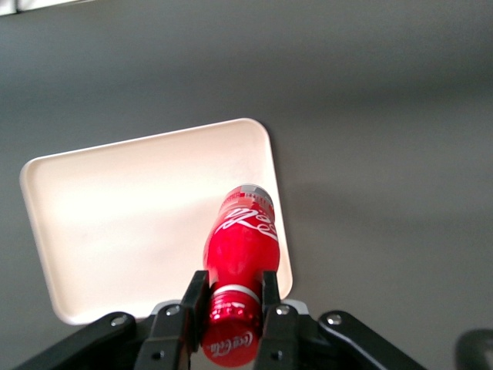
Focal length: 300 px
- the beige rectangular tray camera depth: 0.43 m
